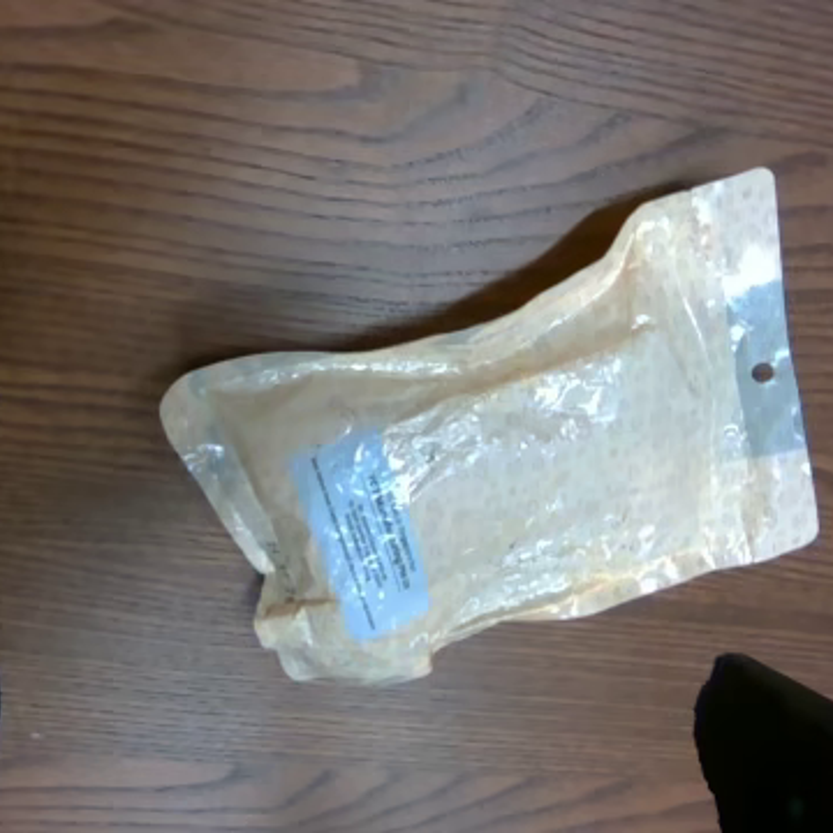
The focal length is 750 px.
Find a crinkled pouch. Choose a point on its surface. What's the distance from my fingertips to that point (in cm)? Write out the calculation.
Where the fingertips would meet: at (329, 684), depth ~ 9.5 cm
Crinkled pouch: at (524, 466), depth ~ 26.9 cm
Ahead = object depth - fingertip depth = 26.9 - 9.5 = 17.4 cm
Right of the fingertips ~ 6.8 cm
Down from the fingertips ~ -1.6 cm
Distance = sqrt(ahead**2 + right**2 + down**2) = sqrt(17.4**2 + 6.8**2 + (-1.6)**2) = 18.7 cm
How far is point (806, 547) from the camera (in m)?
0.329
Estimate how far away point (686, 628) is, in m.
0.332
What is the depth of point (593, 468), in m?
0.277
